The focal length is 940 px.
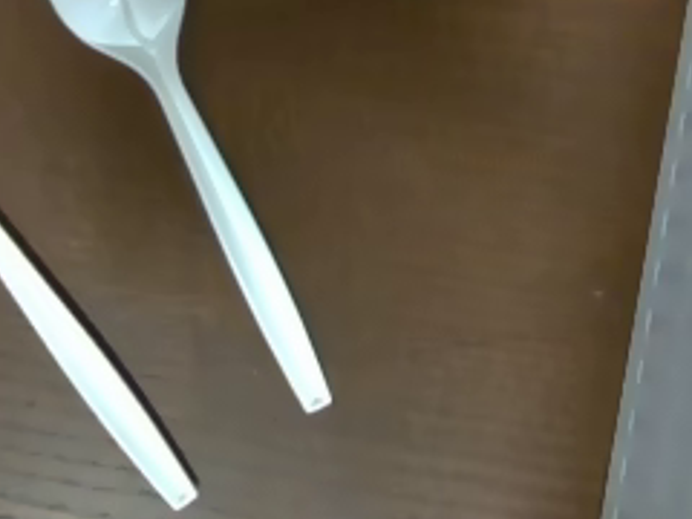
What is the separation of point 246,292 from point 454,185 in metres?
0.065

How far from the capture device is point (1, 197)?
0.815 ft

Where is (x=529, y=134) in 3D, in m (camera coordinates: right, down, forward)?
(0.049, -0.035, 0.272)

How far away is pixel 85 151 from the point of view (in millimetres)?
252

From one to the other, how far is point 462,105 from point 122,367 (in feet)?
0.391

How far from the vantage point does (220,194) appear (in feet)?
0.845

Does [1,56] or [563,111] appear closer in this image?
[1,56]

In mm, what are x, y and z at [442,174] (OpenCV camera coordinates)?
(25, -23, 268)

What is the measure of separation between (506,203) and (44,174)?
0.421 feet

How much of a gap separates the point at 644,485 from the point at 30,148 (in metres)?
0.185

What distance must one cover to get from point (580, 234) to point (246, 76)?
10.3 centimetres

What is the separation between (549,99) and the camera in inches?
10.76

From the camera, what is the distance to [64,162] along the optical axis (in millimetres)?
252

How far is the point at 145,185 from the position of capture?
10.04 inches

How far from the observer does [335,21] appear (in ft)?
0.867

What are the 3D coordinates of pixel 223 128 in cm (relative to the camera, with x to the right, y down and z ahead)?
(-3.5, -3.6, 25.9)

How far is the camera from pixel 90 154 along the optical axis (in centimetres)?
25.3

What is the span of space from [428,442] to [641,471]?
0.181 feet

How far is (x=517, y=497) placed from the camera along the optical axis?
0.270m

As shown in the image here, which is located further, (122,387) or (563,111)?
(563,111)

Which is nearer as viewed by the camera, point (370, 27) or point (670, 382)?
point (670, 382)
